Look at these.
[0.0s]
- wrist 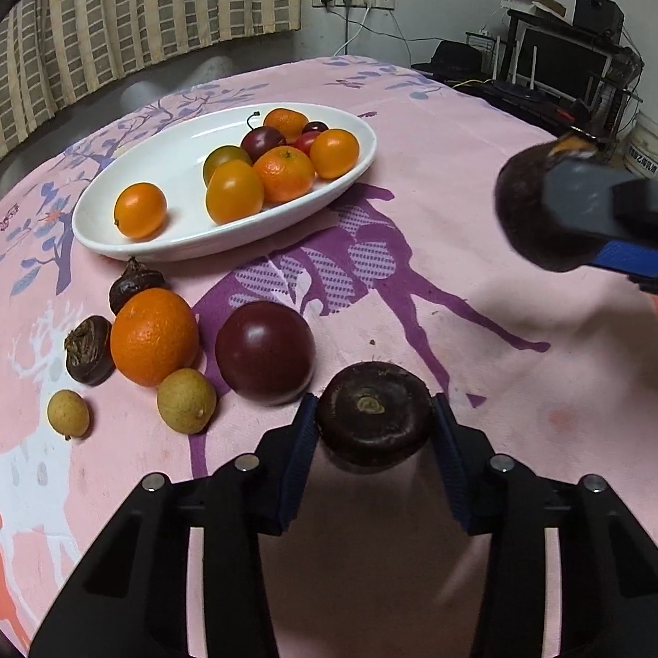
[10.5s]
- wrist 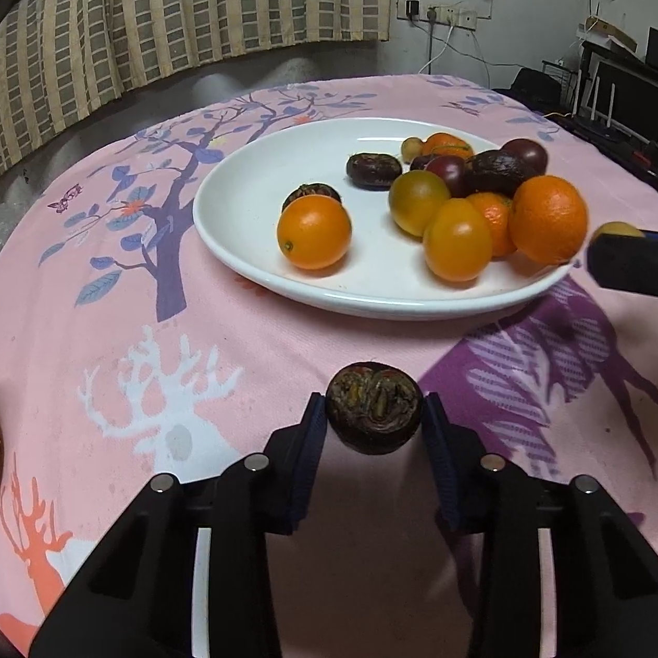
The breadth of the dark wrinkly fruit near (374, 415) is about 0.036 m.
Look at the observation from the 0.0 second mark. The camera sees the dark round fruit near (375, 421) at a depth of 0.101 m.
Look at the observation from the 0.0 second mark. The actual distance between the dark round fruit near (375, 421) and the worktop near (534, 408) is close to 0.076 m.
